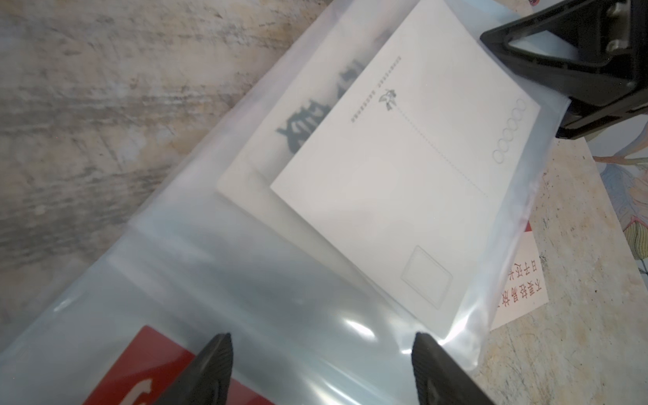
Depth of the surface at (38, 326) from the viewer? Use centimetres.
7.8 cm

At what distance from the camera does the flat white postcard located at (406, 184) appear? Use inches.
5.0 in

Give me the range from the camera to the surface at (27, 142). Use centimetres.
8.7 cm

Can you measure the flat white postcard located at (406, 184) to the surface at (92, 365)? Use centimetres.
13.2 cm

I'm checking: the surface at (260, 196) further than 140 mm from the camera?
no

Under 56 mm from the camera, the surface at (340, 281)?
no

